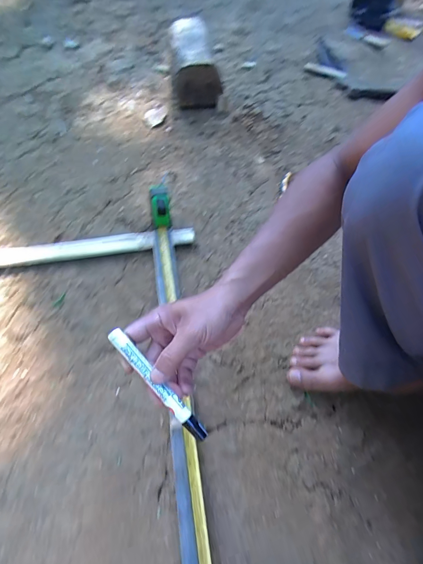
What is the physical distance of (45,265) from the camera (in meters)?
0.624

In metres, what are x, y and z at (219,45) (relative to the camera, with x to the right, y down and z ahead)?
(0.026, -0.788, 1.105)

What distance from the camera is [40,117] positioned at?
89.5cm

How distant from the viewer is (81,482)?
1.515ft

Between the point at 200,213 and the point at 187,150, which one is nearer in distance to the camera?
the point at 200,213

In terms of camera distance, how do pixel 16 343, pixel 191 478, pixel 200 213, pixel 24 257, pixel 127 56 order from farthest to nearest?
pixel 127 56, pixel 200 213, pixel 24 257, pixel 16 343, pixel 191 478

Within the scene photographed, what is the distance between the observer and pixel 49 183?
76.6 centimetres

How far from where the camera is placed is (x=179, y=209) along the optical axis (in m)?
0.721

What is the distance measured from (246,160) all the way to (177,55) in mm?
346

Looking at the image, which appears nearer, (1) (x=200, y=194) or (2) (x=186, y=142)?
(1) (x=200, y=194)

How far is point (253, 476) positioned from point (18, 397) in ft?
1.242

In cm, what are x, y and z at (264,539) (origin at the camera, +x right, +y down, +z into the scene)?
(6.9, 33.7, 43.4)

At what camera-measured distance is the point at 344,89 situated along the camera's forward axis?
1.069 meters

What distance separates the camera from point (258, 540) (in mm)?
433

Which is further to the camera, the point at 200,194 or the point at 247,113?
the point at 247,113

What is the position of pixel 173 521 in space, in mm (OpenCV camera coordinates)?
(-51, 325, 449)

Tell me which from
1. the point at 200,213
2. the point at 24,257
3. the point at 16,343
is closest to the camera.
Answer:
the point at 16,343

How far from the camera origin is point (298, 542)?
43.3 centimetres

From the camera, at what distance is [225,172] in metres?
0.808

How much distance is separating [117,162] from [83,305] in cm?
39.1

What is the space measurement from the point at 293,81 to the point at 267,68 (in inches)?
4.14

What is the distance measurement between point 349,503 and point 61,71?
1328 mm

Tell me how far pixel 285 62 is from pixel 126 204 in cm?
83.3
